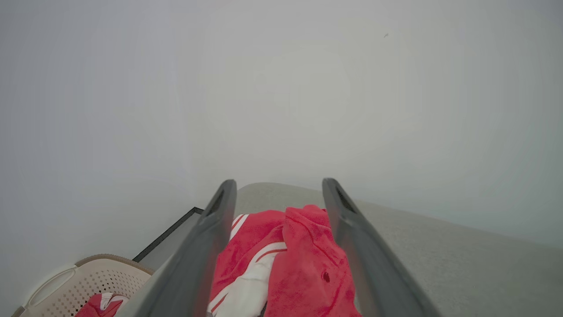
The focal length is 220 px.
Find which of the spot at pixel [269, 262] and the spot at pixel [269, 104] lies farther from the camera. spot at pixel [269, 104]
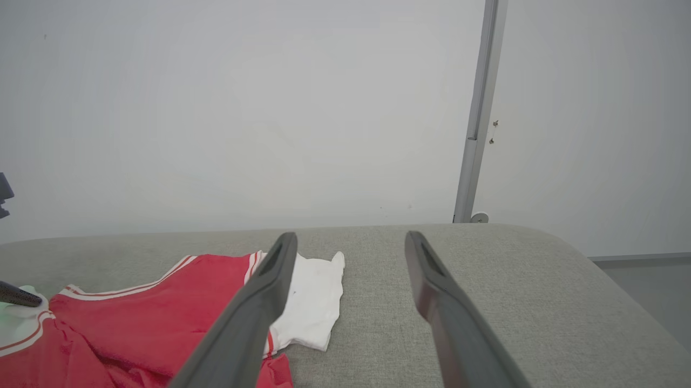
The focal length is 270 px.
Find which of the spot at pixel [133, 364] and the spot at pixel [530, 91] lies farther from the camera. spot at pixel [530, 91]
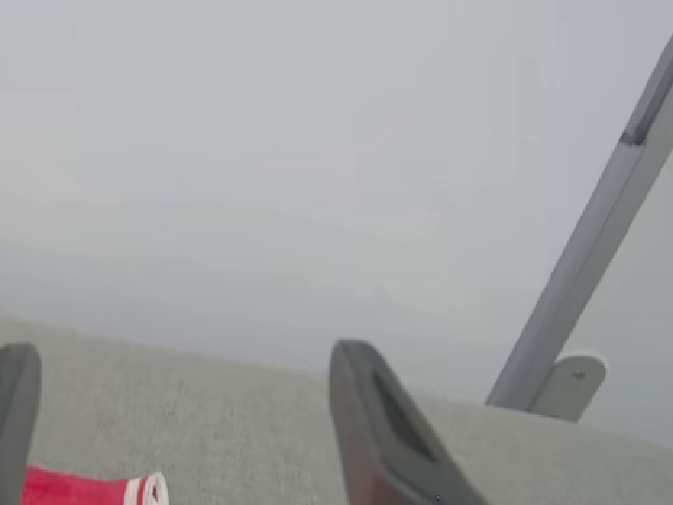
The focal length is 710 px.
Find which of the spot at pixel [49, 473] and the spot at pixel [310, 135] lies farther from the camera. spot at pixel [310, 135]
